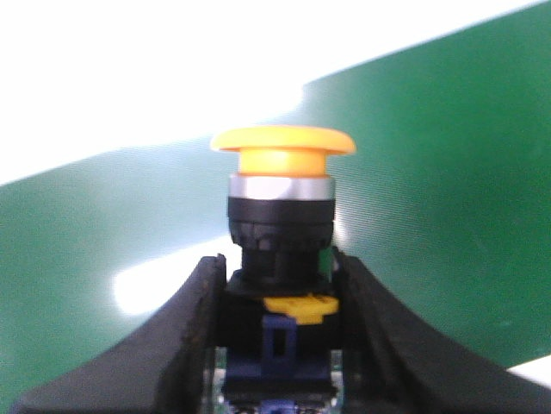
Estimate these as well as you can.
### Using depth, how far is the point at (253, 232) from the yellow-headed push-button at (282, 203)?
1.1 centimetres

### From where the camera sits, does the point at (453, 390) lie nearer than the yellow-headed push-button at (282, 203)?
Yes

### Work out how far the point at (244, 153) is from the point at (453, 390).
7.5 centimetres

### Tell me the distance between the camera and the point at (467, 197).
20.1 centimetres

